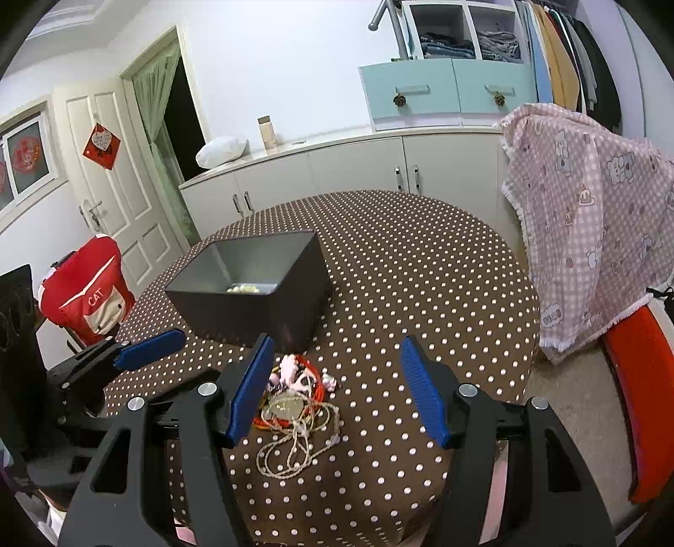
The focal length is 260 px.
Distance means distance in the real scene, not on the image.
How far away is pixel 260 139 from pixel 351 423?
1620 millimetres

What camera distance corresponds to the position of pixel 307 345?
0.215 metres

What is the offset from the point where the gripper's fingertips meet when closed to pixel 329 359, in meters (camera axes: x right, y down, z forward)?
(-0.007, 0.031, 0.068)

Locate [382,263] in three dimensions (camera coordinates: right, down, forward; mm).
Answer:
(51, -13, 289)

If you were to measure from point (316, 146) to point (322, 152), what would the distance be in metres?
0.032

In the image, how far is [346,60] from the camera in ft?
3.323

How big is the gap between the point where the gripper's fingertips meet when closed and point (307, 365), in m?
0.071

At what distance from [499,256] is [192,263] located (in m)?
0.337

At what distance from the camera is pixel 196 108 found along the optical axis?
1304 mm

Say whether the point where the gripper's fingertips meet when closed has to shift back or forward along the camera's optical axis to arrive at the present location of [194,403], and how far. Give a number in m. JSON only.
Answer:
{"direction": "back", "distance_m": 0.065}

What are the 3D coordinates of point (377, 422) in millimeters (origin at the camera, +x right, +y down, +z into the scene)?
(27, 96, 148)

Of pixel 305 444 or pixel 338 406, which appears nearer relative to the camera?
pixel 305 444

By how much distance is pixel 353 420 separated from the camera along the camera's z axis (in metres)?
0.152

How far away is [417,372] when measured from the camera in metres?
0.092

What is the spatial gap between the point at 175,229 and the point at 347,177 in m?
1.902

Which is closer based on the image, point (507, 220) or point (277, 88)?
point (507, 220)

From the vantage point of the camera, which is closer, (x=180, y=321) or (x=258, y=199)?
(x=180, y=321)

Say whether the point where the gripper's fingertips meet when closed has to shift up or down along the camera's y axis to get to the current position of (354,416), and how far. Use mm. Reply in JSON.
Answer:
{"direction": "down", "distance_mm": 58}

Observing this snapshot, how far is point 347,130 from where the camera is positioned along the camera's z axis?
3.974ft

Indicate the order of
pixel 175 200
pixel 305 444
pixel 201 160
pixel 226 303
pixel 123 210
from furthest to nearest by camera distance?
pixel 175 200 → pixel 123 210 → pixel 201 160 → pixel 226 303 → pixel 305 444

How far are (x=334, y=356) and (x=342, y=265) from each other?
5.00 inches

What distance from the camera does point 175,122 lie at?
1.708m

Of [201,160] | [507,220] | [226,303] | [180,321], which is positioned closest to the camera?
[226,303]

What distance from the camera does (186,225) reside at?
7.208ft

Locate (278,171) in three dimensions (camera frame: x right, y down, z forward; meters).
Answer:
(-0.245, -0.435, 1.023)

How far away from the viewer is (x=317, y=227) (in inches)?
16.12

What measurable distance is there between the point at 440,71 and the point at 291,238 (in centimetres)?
97.4
